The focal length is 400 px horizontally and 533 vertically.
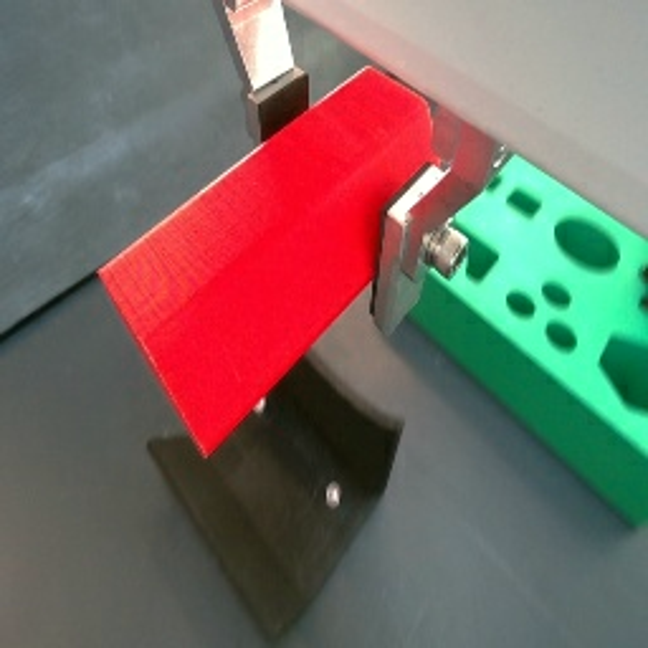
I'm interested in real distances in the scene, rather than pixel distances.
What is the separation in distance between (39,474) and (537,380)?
0.36 m

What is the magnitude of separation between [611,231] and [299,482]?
31.1 centimetres

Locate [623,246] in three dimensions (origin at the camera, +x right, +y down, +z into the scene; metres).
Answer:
(0.261, -0.049, 0.332)

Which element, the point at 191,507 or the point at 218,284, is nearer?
the point at 218,284

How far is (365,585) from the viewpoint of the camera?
0.25 m

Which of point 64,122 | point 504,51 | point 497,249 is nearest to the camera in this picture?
point 504,51

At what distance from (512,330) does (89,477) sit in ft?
1.02

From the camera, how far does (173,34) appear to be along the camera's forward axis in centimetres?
41.2

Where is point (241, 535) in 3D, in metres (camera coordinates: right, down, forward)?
(-0.046, 0.097, 0.241)

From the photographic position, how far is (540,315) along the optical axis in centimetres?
29.2

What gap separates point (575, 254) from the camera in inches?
14.37

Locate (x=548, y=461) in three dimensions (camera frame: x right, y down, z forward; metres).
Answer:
(0.171, 0.077, 0.290)

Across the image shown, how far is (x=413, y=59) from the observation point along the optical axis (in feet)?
0.25

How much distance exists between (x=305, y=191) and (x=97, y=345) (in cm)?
28.2

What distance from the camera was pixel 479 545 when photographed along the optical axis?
0.26 m

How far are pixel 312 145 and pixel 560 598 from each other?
259mm

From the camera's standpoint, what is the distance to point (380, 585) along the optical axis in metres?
0.25

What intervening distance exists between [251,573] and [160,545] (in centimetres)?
7.4

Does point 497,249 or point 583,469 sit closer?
point 583,469

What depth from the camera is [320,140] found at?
132 millimetres

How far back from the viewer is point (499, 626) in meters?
0.24

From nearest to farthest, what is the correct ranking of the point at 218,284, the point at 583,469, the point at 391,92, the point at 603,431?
the point at 218,284
the point at 391,92
the point at 603,431
the point at 583,469

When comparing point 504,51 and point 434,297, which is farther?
point 434,297
